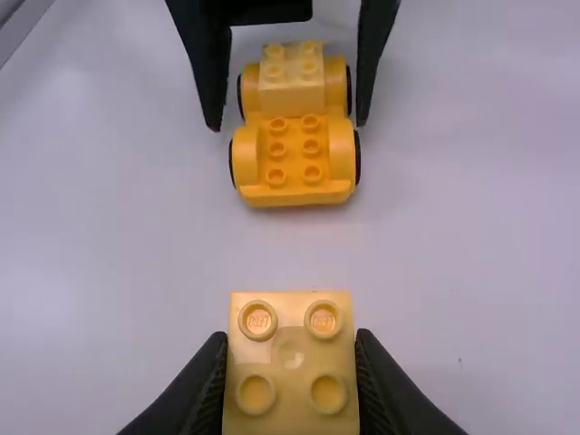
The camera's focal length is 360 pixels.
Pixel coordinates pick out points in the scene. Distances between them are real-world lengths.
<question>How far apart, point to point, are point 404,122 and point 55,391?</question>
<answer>210 millimeters</answer>
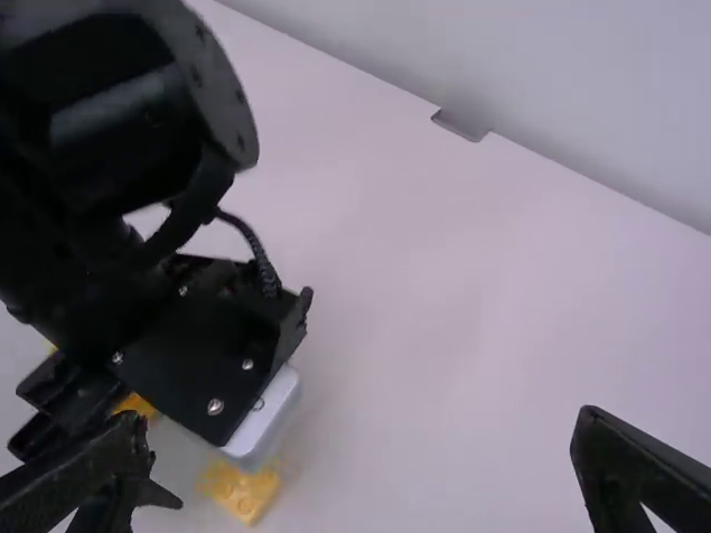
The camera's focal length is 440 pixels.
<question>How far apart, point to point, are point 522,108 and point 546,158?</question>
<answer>64 millimeters</answer>
